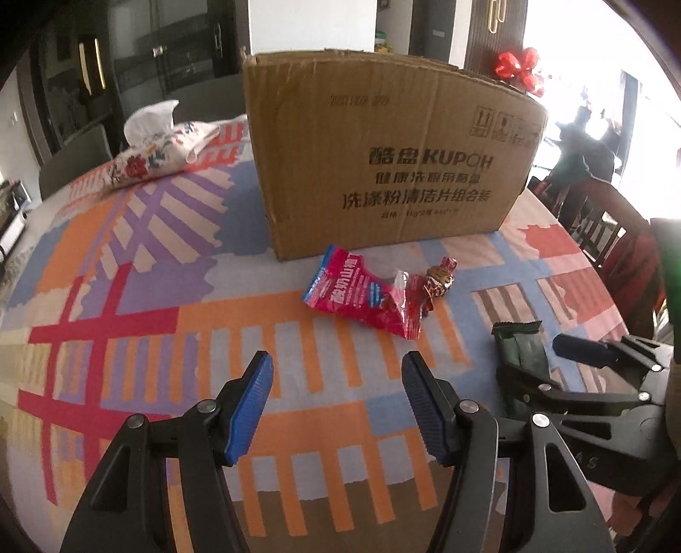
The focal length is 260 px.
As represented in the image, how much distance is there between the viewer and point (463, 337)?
0.169m

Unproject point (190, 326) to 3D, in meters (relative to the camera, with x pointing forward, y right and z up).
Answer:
(0.170, -0.108, -0.028)

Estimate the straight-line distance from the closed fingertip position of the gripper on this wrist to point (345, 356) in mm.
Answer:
33

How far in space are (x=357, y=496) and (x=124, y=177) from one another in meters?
0.486

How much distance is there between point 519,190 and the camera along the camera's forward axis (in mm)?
188

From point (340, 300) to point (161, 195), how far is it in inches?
11.75

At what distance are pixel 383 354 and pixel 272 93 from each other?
0.164 meters

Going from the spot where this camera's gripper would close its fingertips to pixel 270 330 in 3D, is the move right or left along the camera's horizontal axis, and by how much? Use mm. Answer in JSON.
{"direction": "left", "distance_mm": 45}

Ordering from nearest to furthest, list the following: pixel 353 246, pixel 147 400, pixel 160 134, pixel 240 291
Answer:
pixel 147 400 → pixel 240 291 → pixel 353 246 → pixel 160 134

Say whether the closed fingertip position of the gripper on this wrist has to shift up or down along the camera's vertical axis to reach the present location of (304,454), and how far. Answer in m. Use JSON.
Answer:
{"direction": "down", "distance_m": 0.058}

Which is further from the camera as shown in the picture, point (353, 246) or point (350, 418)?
point (353, 246)

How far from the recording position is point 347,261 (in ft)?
0.584

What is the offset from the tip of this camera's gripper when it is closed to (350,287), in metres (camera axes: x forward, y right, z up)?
(0.034, 0.008, 0.036)

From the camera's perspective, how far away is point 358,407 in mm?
143

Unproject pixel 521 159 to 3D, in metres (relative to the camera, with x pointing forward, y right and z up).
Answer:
(0.157, 0.153, 0.108)

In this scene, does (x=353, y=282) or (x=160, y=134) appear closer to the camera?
(x=353, y=282)

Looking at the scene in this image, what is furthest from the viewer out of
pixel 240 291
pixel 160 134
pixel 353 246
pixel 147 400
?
pixel 160 134

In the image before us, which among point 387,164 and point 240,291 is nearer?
point 387,164

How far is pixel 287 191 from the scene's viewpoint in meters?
0.151

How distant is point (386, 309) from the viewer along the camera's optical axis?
16.0 centimetres

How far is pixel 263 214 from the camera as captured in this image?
246mm

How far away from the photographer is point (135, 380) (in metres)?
0.141

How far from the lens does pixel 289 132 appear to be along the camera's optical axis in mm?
120

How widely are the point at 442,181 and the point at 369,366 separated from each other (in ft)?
0.458

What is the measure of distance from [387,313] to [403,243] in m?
0.087

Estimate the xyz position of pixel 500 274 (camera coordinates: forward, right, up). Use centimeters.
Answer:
(20.6, 14.9, 1.4)

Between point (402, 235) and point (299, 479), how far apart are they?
7.64 inches
